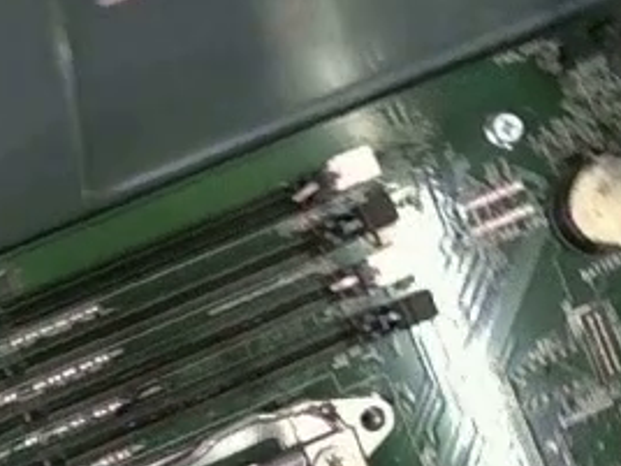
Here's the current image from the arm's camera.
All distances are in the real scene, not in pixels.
| dist the point at (302, 462) to the point at (212, 47) | 9 centimeters. |
| the point at (12, 272) z distance from camera | 19 centimeters. |
| greater camera distance (the point at (302, 462), the point at (135, 35)) | The point at (302, 462). |
| the point at (341, 237) depth value | 19 centimeters. |
| lens-to-point at (212, 47) distance | 13 centimeters. |
| depth to the point at (262, 376) | 19 centimeters. |
| the point at (510, 191) ↔ the point at (262, 376) distance | 7 centimeters. |
| the point at (510, 191) depth from viewpoint | 21 centimeters. |
